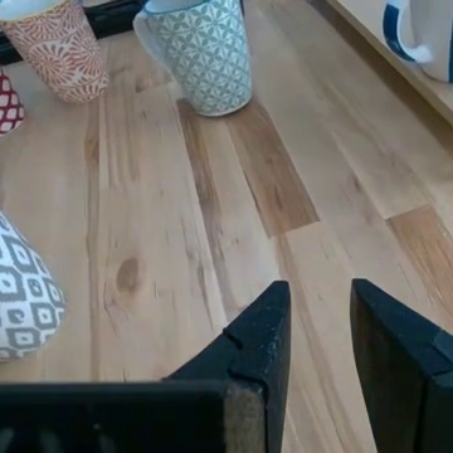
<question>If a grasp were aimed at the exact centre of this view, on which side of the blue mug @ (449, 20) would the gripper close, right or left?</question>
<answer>Left.</answer>
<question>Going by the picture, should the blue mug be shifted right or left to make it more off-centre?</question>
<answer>Right.</answer>
